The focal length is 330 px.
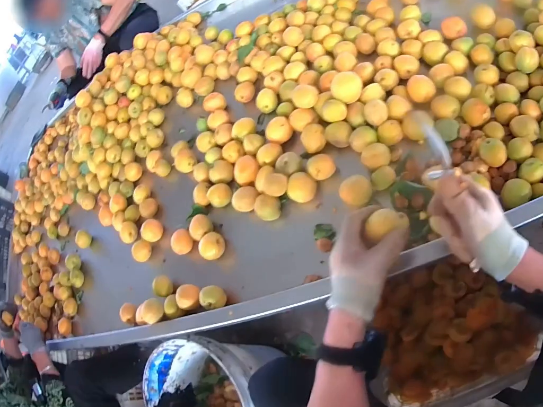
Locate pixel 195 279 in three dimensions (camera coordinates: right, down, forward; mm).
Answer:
(-159, 150, 637)

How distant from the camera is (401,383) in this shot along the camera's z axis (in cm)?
55.3

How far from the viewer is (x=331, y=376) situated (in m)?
0.332

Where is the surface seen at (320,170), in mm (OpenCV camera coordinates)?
(81, -55, 535)

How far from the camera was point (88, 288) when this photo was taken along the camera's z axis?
0.947m

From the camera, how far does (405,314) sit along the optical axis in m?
0.607

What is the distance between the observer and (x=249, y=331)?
0.917 metres

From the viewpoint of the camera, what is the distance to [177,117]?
0.872 metres

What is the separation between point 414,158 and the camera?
488 millimetres

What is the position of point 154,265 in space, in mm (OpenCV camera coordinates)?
(-268, 134, 692)

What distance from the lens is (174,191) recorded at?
0.793 meters

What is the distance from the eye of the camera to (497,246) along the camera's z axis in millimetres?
257
